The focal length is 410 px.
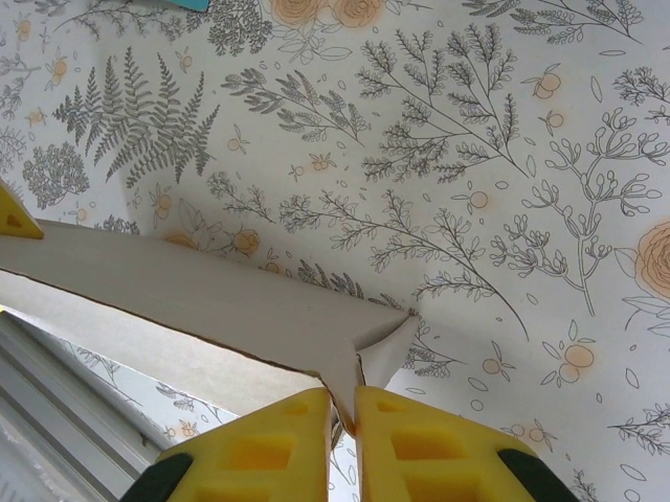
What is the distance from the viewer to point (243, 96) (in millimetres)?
270

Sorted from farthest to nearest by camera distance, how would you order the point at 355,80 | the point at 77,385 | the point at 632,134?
the point at 77,385
the point at 355,80
the point at 632,134

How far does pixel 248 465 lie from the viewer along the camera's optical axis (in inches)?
2.85

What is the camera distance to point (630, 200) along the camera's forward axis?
0.649 feet

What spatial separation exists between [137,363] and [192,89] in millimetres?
221

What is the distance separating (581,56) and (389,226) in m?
0.130

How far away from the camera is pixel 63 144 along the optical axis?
32.4 cm

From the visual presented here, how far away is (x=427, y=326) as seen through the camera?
0.229 metres

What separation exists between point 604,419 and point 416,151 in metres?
0.169

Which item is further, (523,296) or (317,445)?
(523,296)

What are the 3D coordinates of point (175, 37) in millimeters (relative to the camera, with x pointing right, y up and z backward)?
(-116, 153, -289)

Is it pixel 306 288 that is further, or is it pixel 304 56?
pixel 304 56

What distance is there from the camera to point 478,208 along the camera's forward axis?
0.725 feet

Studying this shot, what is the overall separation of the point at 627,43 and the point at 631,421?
18.6 centimetres

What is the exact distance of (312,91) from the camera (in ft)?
0.833

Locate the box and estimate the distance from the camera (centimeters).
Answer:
[199, 298], 14.8 centimeters

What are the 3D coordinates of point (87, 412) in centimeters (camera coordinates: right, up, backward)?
(-19.3, -12.5, -31.1)

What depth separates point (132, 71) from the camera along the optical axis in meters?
0.302
